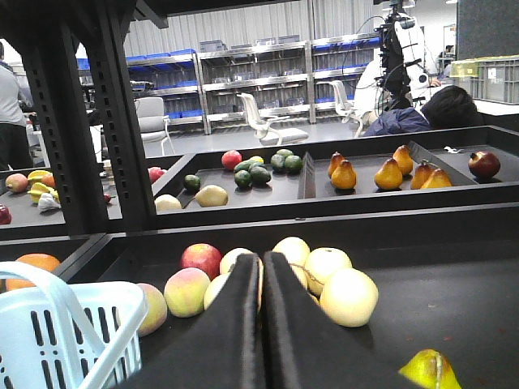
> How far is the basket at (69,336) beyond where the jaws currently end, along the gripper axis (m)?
0.148 metres
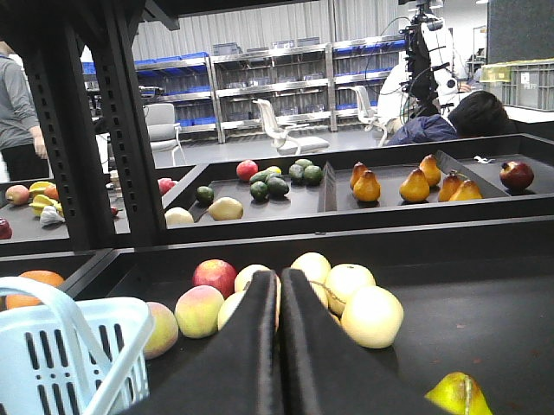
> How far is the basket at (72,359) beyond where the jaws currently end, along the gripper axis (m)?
0.153 metres
